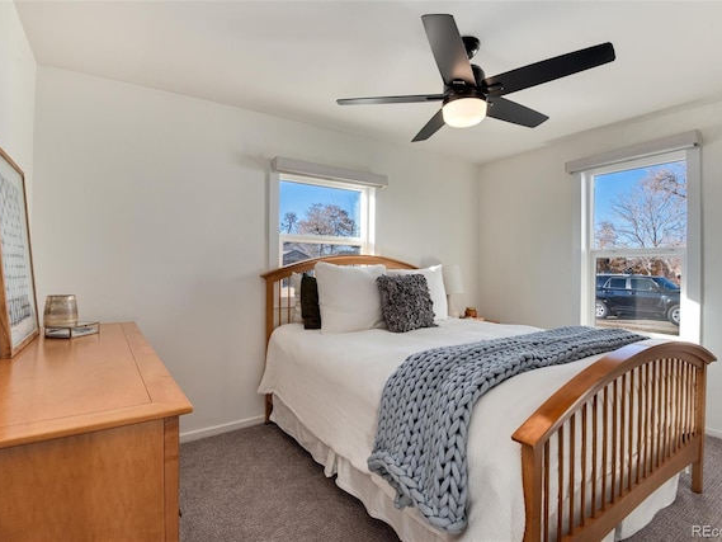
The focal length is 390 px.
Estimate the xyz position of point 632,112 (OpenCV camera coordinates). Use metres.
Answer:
(1.99, -1.16, 2.82)

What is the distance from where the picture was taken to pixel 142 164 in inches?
99.0

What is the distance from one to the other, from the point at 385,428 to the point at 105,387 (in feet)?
3.24

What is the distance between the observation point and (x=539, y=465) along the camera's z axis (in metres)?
1.10

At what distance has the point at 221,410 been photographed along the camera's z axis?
2769 mm

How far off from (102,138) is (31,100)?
0.35m

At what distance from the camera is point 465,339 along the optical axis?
2315 mm

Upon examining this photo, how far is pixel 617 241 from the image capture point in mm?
3247

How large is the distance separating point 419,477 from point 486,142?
10.0ft

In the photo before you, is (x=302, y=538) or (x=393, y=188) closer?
(x=302, y=538)

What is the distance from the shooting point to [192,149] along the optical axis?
2.67 metres

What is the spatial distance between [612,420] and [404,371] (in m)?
0.80

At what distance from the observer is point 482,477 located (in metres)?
1.19

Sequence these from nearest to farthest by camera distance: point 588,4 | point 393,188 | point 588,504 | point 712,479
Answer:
point 588,504
point 588,4
point 712,479
point 393,188

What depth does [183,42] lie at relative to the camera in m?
2.04

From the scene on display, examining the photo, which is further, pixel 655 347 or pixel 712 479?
pixel 712 479

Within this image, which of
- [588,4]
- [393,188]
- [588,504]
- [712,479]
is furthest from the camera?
[393,188]

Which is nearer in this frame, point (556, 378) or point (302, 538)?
point (556, 378)

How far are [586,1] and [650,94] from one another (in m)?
1.27

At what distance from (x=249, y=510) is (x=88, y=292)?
1567 mm

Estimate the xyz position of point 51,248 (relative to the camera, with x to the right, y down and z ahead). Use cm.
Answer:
(-177, -13, 227)

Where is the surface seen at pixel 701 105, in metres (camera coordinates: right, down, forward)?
(2.40, -1.16, 2.70)

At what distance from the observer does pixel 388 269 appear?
3396mm
